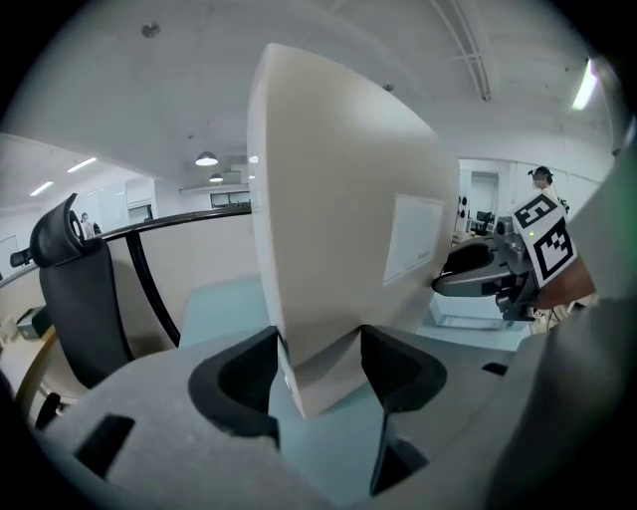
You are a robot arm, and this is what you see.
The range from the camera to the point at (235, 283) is 501 mm.
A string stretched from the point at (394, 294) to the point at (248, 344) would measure 103 mm.
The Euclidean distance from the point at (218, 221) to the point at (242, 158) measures 6114 mm.
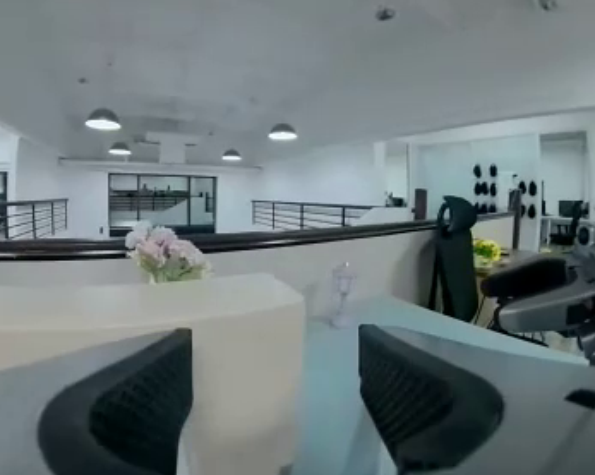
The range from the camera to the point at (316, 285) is 832 mm.
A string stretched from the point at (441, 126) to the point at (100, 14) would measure 4617 mm.
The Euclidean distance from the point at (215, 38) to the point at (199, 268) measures 3840 mm.
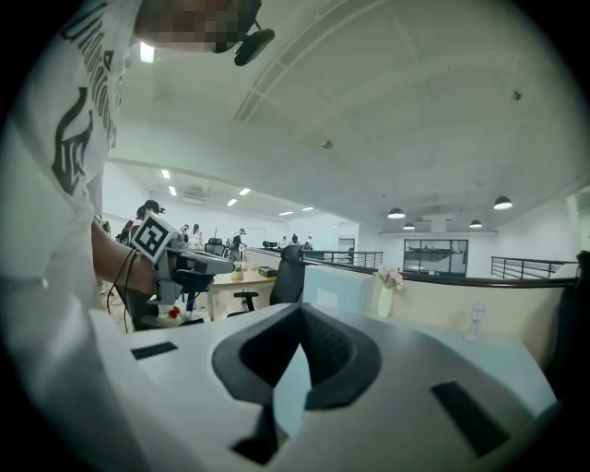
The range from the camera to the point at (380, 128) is 2126 mm.
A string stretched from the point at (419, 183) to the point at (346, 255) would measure 3567 mm.
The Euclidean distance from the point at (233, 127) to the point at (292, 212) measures 4498 mm.
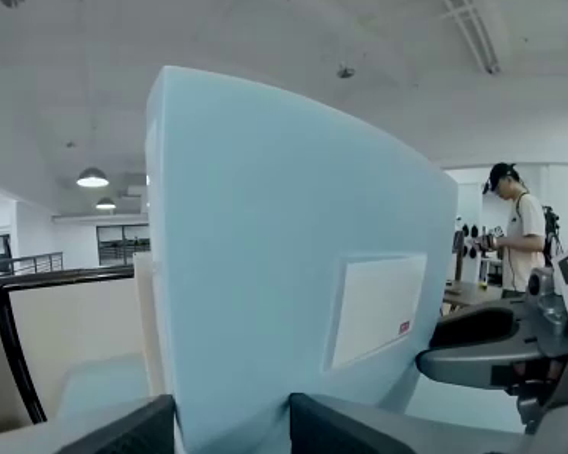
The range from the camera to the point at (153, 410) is 53 mm.
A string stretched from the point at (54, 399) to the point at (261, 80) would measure 4073 mm.
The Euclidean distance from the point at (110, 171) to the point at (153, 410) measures 6013 mm.
